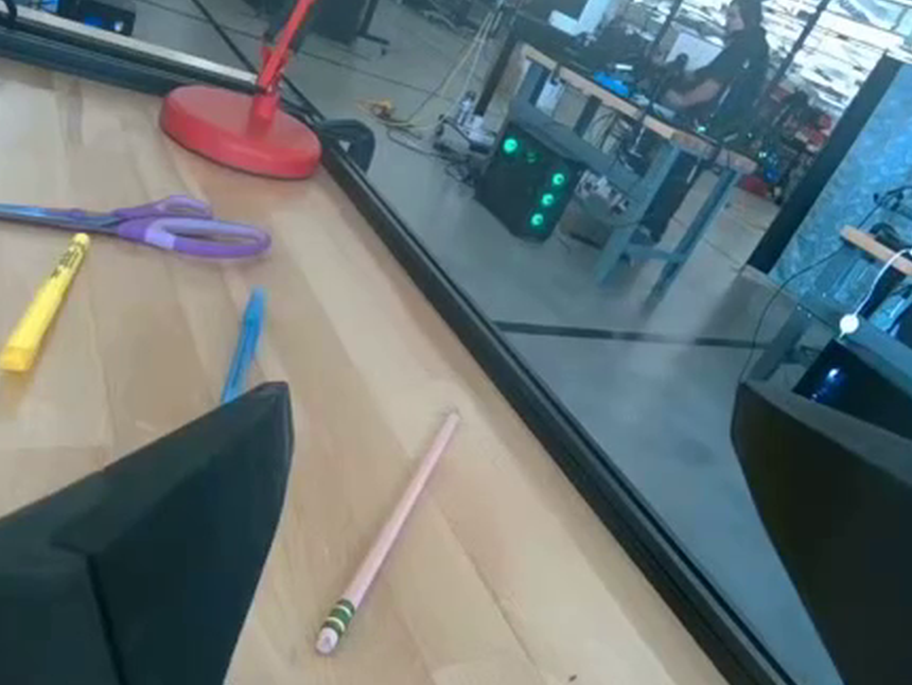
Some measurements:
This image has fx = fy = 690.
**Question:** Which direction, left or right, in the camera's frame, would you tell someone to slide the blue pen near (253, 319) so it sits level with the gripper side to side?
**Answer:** Right

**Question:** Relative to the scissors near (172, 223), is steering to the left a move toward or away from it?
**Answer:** Toward

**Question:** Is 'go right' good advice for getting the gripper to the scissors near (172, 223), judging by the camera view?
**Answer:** No

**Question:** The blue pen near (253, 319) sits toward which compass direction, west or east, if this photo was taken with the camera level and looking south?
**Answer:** East

